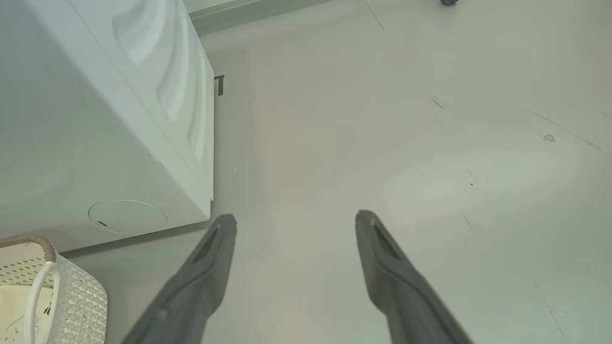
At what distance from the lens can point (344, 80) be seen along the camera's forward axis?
0.68m

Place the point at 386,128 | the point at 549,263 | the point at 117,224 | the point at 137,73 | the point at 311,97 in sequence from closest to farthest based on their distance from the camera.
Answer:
the point at 137,73, the point at 549,263, the point at 117,224, the point at 386,128, the point at 311,97

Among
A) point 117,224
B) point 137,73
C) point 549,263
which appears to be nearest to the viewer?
point 137,73

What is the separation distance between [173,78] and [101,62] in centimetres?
17.8

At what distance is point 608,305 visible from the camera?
1.188ft

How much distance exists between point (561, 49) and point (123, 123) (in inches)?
31.91

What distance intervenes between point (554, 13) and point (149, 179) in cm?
91.4

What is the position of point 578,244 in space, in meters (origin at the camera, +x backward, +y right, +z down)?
(-0.410, 0.369, 0.098)

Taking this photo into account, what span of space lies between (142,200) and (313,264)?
26.0 centimetres

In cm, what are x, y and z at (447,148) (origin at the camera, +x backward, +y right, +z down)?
(-53.5, 24.4, -4.0)

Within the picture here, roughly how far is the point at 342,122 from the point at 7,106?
487 millimetres

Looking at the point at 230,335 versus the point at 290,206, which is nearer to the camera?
the point at 230,335

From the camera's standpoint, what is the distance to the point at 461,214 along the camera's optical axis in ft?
1.51

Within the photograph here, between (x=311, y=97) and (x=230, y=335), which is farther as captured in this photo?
(x=311, y=97)

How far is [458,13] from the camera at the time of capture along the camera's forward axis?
0.77 m

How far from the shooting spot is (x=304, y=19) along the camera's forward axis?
2.806 ft

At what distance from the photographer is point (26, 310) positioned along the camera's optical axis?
0.972 ft

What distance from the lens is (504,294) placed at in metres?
0.39

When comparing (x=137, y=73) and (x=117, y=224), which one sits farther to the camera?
(x=117, y=224)

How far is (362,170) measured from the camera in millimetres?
533

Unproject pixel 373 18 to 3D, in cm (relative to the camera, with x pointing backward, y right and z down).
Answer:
(-80.7, 17.4, -39.7)

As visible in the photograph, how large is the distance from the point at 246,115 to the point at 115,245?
35.4 centimetres

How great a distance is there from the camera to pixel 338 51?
2.446 feet
